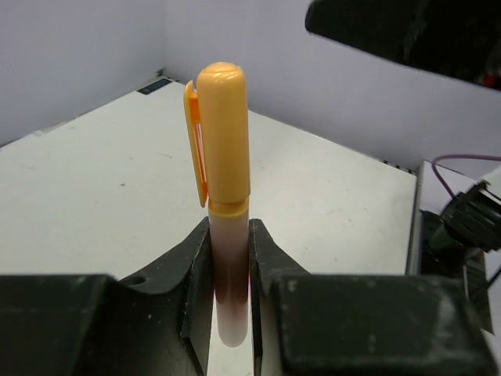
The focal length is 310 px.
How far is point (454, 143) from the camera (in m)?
0.67
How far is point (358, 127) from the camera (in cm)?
74.5
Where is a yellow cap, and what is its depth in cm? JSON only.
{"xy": [216, 107], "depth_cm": 8.5}
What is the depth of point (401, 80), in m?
0.65
